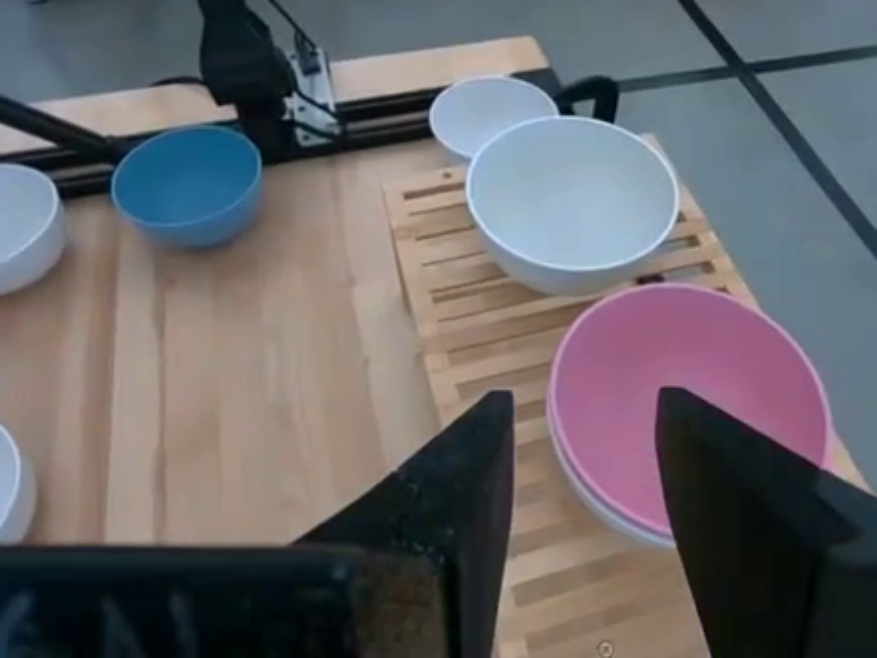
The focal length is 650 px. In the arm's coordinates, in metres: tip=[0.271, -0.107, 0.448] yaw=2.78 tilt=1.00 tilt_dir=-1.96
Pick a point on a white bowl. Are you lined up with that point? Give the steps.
White bowl: pixel (599, 509)
Going straight down, the gripper lands: below the picture
Error right in the picture ≈ 0.038 m
Error up in the picture ≈ 0.063 m
Picture right, in the arm's axes = (cos(yaw), sin(yaw)) = (cos(2.78), sin(2.78)) = (-0.935, 0.354)
Picture up, in the arm's axes = (-sin(yaw), cos(yaw)) = (-0.354, -0.935)
Move = error right × picture right + error up × picture up = 0.038 × (-0.935, 0.354) + 0.063 × (-0.354, -0.935) = (-0.058, -0.045) m
Goal = tip + move = (0.271, -0.107) + (-0.058, -0.045) = (0.213, -0.152) m
Length of the move = √((-0.058)² + (-0.045)²) = 0.073 m
Lined up (within 0.02 m)? 0.073 ≥ 0.02, so no
